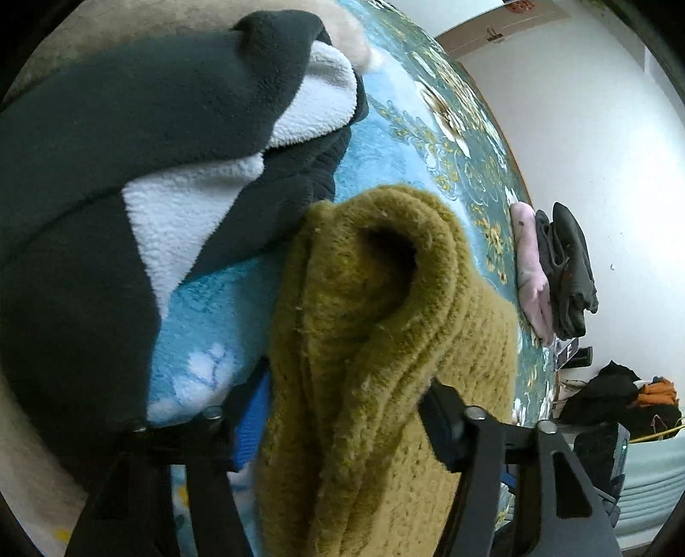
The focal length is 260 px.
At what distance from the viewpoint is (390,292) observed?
0.099 meters

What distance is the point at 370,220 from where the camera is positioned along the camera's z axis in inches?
3.65

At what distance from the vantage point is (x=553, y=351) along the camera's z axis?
2.239ft

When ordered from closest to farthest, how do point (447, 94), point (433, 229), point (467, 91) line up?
point (433, 229), point (447, 94), point (467, 91)

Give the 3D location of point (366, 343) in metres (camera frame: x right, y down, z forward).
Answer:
(0.009, 0.018, 0.096)

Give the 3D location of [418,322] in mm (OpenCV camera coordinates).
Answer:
(26, 10, 85)

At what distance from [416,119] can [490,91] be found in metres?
2.113

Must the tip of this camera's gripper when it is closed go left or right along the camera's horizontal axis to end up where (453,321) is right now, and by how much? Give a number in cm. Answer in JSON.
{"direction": "right", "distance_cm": 3.9}

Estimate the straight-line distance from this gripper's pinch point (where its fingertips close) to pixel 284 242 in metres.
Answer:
0.068

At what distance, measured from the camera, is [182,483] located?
79 mm

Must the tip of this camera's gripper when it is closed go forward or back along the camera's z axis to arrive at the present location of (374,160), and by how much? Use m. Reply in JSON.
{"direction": "forward", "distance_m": 0.063}

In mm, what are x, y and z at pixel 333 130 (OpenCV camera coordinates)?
(-4, -80, 110)

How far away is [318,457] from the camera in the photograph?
101mm

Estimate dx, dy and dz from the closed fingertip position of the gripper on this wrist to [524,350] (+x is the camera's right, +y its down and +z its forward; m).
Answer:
(0.338, 0.069, 0.265)

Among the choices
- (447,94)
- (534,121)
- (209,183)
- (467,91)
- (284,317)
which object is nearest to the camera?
(209,183)

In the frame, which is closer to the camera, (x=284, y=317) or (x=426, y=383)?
(x=426, y=383)

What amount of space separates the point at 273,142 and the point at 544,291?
1.682 feet

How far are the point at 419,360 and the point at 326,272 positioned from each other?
4.6cm

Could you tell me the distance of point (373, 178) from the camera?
18.8cm

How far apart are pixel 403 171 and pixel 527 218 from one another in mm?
413

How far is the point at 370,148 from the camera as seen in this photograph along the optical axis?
0.632 feet

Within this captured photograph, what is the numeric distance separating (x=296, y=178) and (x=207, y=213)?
0.162ft

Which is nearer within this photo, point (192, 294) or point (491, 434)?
point (491, 434)

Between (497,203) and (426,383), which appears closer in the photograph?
(426,383)

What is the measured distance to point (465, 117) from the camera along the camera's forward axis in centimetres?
45.2

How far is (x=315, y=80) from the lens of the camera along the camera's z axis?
8.0cm

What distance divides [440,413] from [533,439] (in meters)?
0.036
